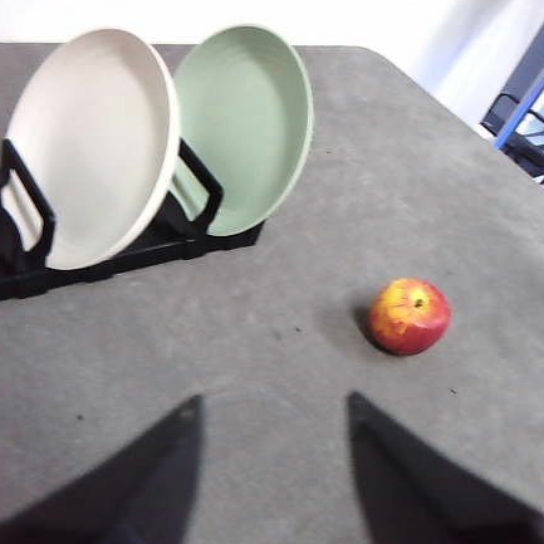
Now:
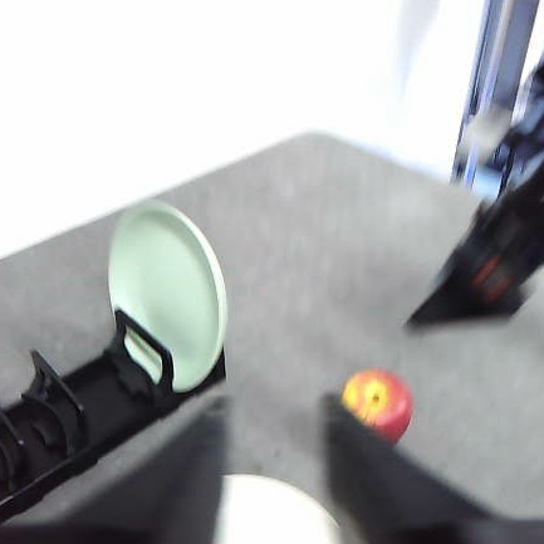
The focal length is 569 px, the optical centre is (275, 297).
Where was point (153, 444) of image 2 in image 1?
[175, 279]
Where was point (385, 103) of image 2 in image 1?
[437, 57]
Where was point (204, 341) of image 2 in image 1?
[258, 196]
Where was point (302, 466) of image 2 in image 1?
[322, 348]
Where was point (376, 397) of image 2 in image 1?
[419, 303]
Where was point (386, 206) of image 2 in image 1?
[431, 146]
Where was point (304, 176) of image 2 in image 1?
[356, 89]
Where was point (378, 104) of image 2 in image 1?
[432, 55]
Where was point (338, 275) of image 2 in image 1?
[378, 190]
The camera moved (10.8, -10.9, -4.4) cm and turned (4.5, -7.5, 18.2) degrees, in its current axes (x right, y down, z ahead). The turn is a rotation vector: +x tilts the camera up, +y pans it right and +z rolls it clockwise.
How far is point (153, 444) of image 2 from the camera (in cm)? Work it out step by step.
In image 1: (175, 279)
Lens distortion: small
With the camera's turn undone = (175, 279) rotated by (-4.5, 7.5, -18.2) degrees = (256, 343)
Shift in x = 256 - 153 = 103 px
Pixels from centre = 256 - 275 = -19 px
Depth = (focal length * move right - pixels from centre * move ahead) / shift = (569 * 10.8 - (-19) * (-4.4)) / 103 = (6145.2 - 83.6) / 103 = 6061.6 / 103 = 58.9 cm
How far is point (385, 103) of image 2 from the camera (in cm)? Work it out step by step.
In image 1: (437, 57)
Lens distortion: small
With the camera's turn undone = (437, 57) rotated by (-4.5, 7.5, -18.2) degrees = (435, 50)
Shift in y = 50 - 103 = -53 px
Pixels from centre = 50 - 297 = -247 px
Depth = (focal length * move down - pixels from centre * move ahead) / shift = (569 * (-10.9) - (-247) * (-4.4)) / (-53) = (-6202.1 - 1086.8) / (-53) = -7288.9 / (-53) = 137.5 cm
